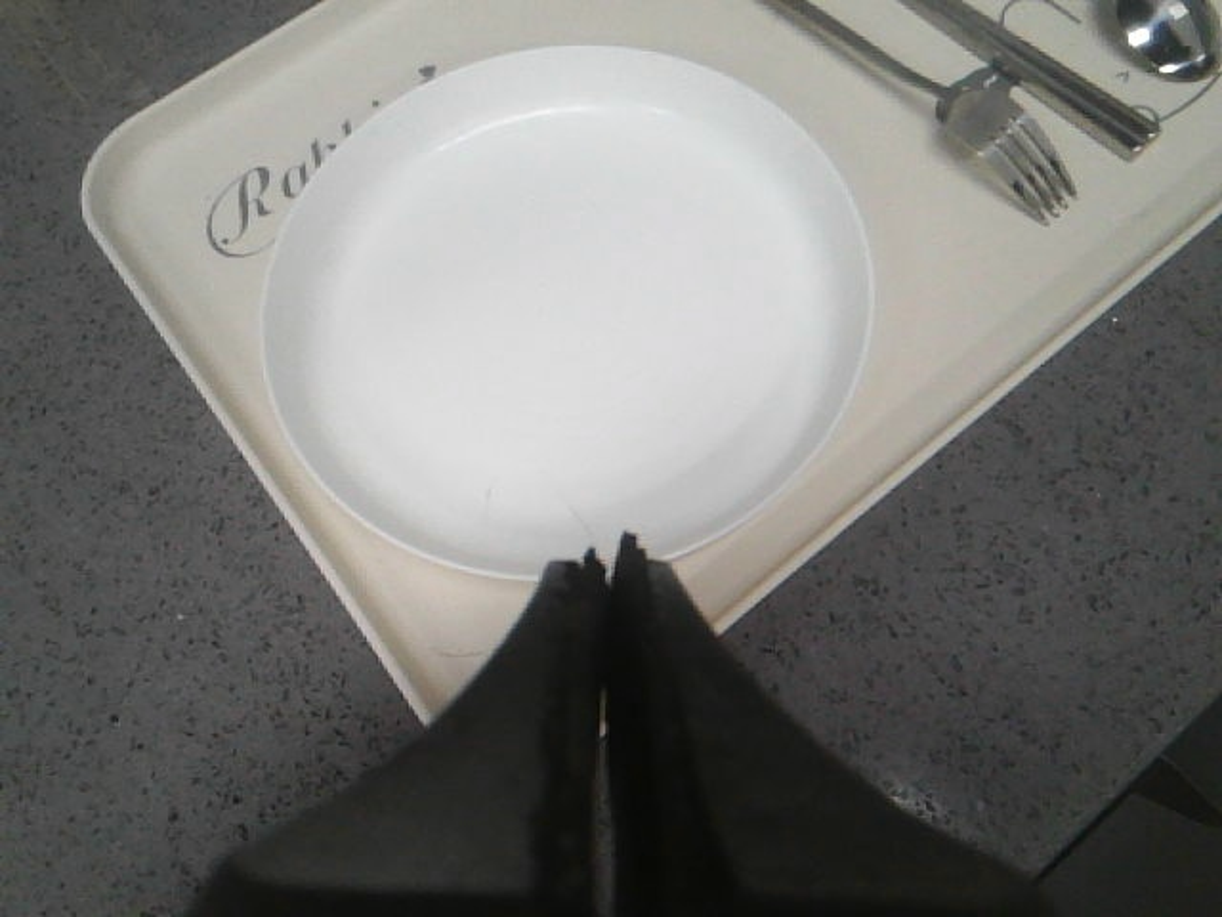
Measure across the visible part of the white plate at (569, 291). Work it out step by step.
True size ≈ 18.4 cm
Opposite edges: (263, 350), (869, 267)
Size in pixels = √((869 - 263)² + (350 - 267)²) = 612 px
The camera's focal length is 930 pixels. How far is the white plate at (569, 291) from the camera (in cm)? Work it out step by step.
Distance from the camera = focal length × true size / size in pixels = 930 × 18.4 / 612 = 28.0 cm
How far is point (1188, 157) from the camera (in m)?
0.30
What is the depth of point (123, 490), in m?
0.29
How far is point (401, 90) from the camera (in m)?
0.34
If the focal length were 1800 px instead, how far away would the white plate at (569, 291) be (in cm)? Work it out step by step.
Distance from the camera = focal length × true size / size in pixels = 1800 × 18.4 / 612 = 54.1 cm
